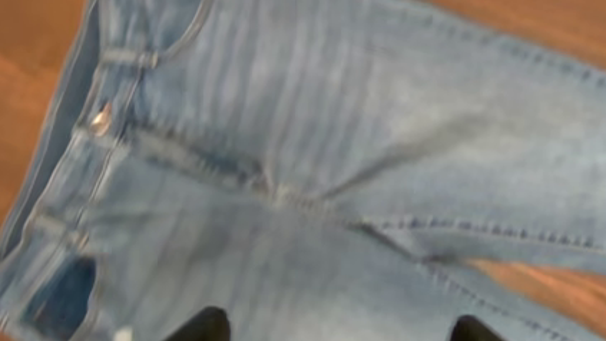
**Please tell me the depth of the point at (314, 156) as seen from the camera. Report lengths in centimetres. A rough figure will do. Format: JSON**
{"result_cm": 44}

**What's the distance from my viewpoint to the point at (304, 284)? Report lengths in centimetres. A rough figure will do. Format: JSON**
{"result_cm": 43}

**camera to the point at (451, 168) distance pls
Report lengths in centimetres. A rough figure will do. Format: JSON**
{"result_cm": 43}

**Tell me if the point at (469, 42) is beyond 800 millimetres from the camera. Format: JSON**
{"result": false}

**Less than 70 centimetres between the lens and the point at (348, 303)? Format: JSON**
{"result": true}

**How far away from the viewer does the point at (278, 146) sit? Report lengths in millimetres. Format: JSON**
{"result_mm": 439}

